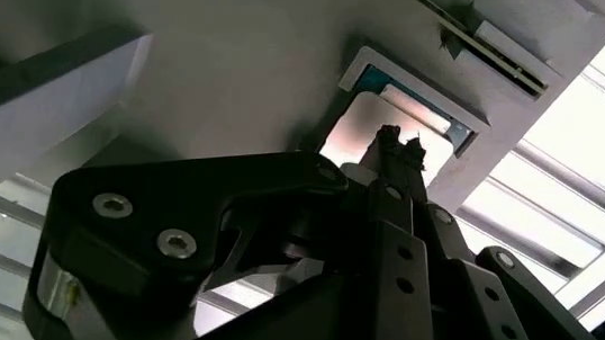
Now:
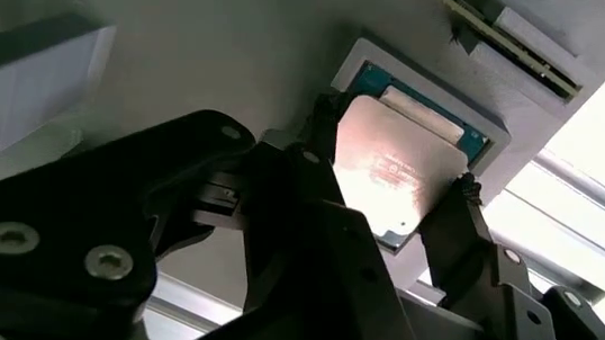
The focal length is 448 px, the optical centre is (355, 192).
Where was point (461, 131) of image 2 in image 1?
[448, 123]
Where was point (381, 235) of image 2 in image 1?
hidden
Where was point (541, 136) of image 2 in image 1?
[518, 129]
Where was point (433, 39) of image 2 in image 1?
[425, 47]
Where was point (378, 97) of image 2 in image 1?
[378, 93]
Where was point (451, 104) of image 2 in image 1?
[441, 101]
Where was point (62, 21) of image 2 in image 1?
[109, 33]
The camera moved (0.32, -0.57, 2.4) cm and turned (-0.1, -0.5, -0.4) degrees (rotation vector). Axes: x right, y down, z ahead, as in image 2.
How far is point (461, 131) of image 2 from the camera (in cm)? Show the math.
In image 1: (448, 123)
Lens distortion: small
With the camera's turn undone = (448, 123) rotated by (0.1, 0.5, 0.4) degrees = (453, 123)
Parallax in x = 453 - 461 = -8 px, too small to triangulate
Estimated depth ≈ 14.1 cm
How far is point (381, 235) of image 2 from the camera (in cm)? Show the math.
In image 1: hidden, so can't triangulate
Estimated depth ≈ 15.8 cm
